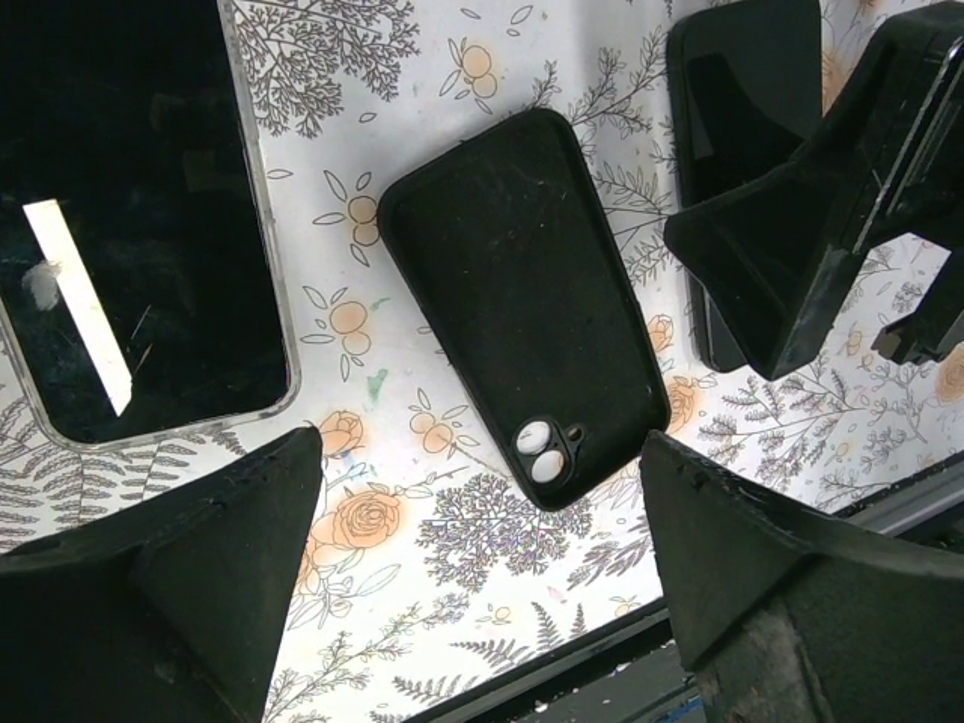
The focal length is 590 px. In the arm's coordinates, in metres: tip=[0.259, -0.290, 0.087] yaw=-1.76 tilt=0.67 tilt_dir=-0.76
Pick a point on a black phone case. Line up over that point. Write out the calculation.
Black phone case: pixel (497, 234)
Spot straight below the gripper: (396, 359)
Gap right in the picture ≈ 0.037 m
Gap up in the picture ≈ 0.045 m
Picture right, in the arm's axes = (cos(yaw), sin(yaw)) = (cos(-1.76), sin(-1.76)) = (-0.188, -0.982)
Picture up, in the arm's axes = (-sin(yaw), cos(yaw)) = (0.982, -0.188)
Move = gap right × picture right + gap up × picture up = 0.037 × (-0.188, -0.982) + 0.045 × (0.982, -0.188) = (0.037, -0.045) m
New position = tip + move = (0.259, -0.290) + (0.037, -0.045) = (0.296, -0.335) m
Distance to move = √(0.037² + (-0.045)²) = 0.058 m
Lined up before the move (within 0.02 m)? 0.058 ≥ 0.02, so no
